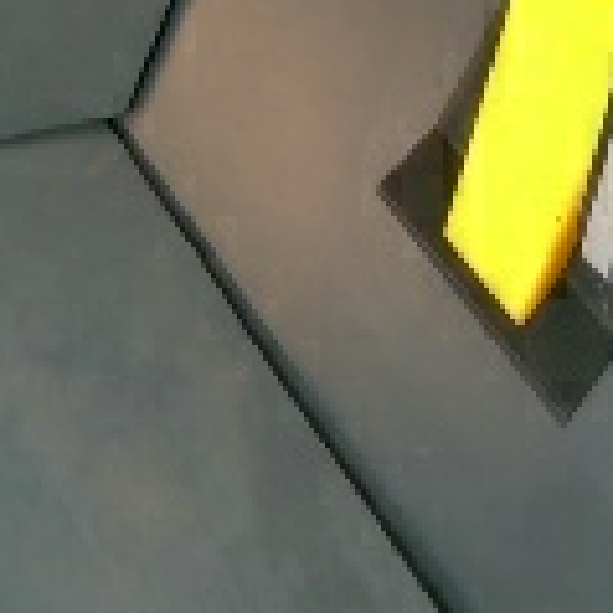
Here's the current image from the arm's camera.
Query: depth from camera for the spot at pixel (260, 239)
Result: From the lens, the spot at pixel (260, 239) is about 47.9 cm away.
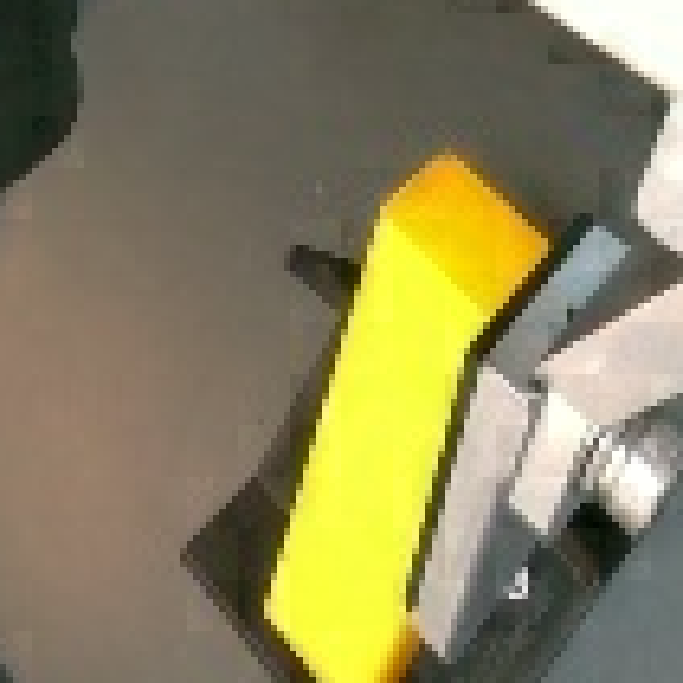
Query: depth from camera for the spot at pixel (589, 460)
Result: From the lens, the spot at pixel (589, 460) is about 11.2 cm away.
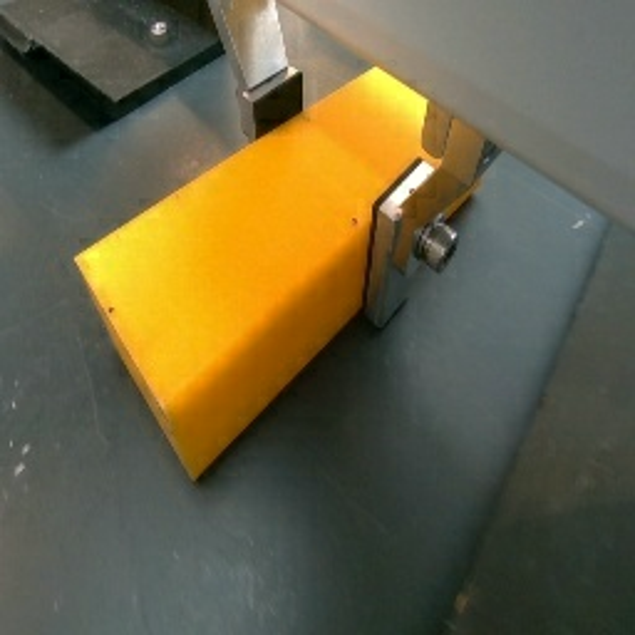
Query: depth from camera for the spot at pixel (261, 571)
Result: From the lens, the spot at pixel (261, 571) is about 9.9 cm away.
